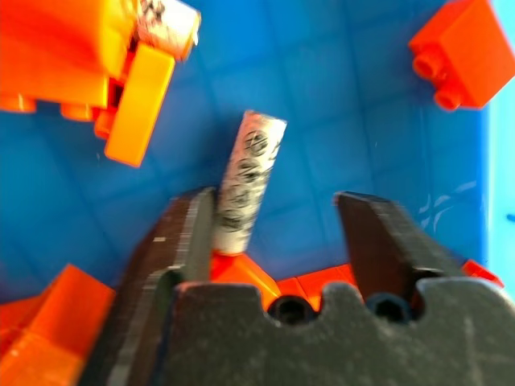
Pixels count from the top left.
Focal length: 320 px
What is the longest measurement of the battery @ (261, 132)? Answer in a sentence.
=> End to end, the battery @ (261, 132) spans about 5.0 cm.
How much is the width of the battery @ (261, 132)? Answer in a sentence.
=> For the battery @ (261, 132), the width is 1.4 cm.
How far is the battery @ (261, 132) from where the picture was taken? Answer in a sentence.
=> In this image, the depth of the battery @ (261, 132) is roughly 9.6 cm.
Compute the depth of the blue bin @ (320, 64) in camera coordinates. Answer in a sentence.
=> The blue bin @ (320, 64) is at a depth of 10.7 cm.
